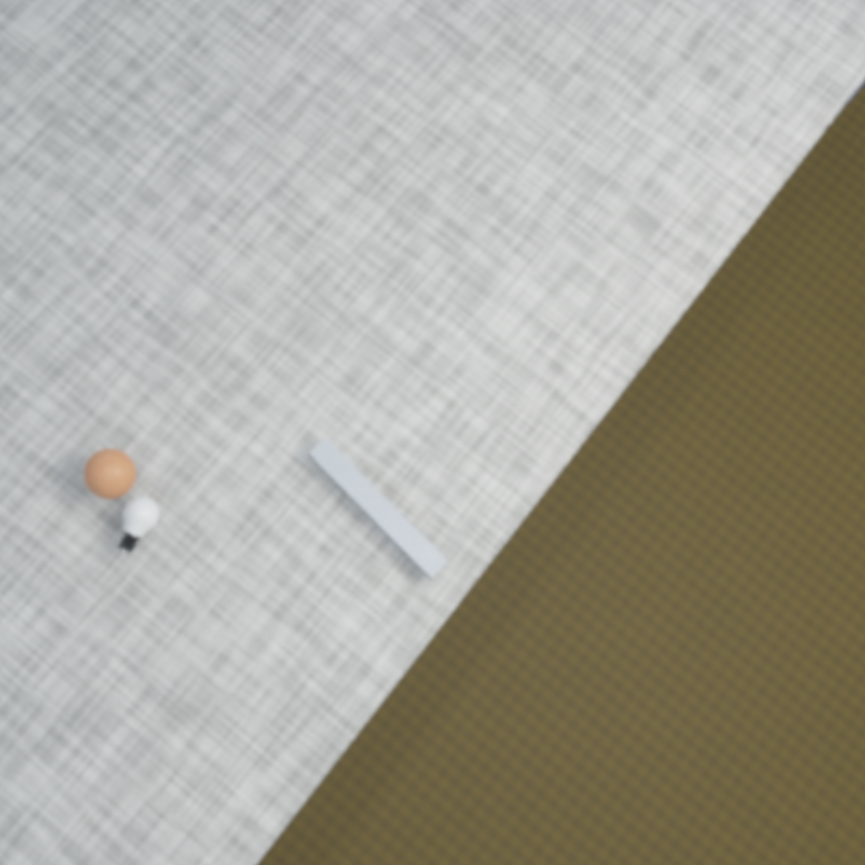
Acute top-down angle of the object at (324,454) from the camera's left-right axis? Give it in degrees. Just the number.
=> 45
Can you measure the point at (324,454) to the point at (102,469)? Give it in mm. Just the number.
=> 164
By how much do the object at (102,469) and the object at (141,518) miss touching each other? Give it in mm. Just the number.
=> 6
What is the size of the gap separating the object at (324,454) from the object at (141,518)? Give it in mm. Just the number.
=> 120
